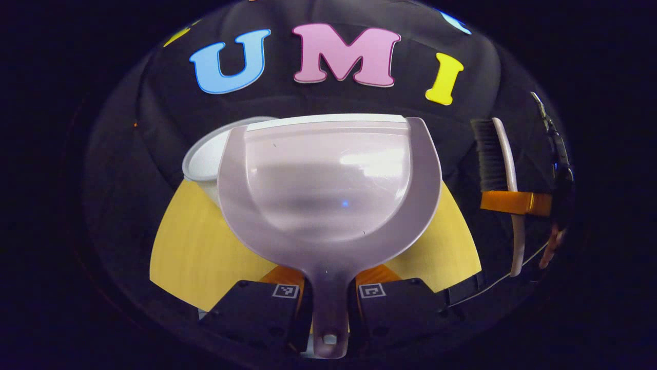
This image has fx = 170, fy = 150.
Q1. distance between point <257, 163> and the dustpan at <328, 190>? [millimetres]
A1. 70 mm.

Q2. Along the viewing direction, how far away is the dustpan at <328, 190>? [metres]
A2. 0.138 m.

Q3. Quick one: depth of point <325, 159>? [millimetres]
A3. 138 mm.

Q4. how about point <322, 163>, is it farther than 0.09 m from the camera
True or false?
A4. True.

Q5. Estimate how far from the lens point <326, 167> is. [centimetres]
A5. 13.8 cm.

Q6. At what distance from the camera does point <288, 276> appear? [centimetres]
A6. 9.5 cm.

